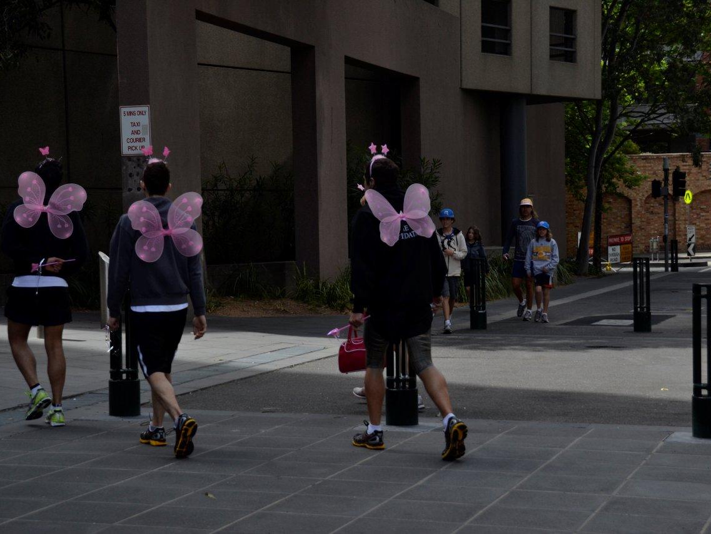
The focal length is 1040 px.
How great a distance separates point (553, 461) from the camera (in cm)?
595

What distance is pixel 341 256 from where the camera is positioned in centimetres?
1987

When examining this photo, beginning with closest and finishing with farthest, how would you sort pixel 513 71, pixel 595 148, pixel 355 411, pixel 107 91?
1. pixel 355 411
2. pixel 107 91
3. pixel 513 71
4. pixel 595 148

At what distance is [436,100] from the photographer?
24.8m

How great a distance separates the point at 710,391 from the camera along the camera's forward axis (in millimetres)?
6597

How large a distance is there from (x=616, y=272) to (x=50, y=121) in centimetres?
2272

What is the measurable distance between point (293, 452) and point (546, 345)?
22.8 ft

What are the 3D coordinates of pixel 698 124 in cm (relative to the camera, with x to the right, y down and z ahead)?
(1053, -436, 3223)

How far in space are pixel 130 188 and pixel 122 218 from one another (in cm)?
729

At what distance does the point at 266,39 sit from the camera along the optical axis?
1809 centimetres

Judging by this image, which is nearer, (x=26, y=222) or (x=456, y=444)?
(x=456, y=444)

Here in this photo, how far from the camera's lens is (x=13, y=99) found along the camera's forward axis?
702 inches

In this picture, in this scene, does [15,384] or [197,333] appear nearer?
[197,333]

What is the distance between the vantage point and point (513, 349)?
488 inches

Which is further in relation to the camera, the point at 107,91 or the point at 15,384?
the point at 107,91

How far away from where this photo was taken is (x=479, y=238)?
15.9 m

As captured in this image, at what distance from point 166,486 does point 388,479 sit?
3.83 ft

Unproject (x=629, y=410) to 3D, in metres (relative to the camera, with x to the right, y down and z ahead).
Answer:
(2.07, 1.08, 7.93)

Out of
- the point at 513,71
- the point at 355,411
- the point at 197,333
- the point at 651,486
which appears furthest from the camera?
the point at 513,71

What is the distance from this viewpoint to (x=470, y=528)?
4594 millimetres

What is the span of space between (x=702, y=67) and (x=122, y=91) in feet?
76.7

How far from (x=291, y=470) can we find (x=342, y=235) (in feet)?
46.6

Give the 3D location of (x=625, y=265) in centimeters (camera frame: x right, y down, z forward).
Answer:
(1001, -5, 3894)
